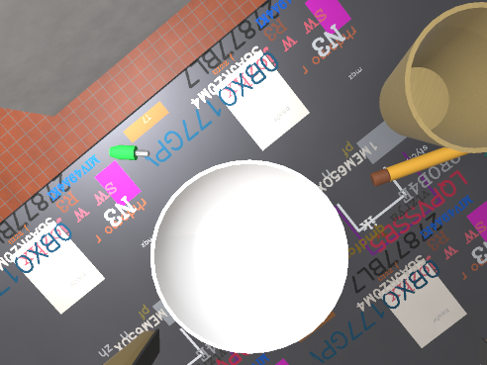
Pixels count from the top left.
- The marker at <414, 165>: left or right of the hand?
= right
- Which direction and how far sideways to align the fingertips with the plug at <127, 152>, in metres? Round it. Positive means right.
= -0.14
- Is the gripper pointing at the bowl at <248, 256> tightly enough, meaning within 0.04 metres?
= No
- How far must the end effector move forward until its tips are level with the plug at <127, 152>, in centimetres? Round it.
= 23
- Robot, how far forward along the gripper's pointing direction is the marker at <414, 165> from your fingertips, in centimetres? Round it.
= 24
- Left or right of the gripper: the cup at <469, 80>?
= right
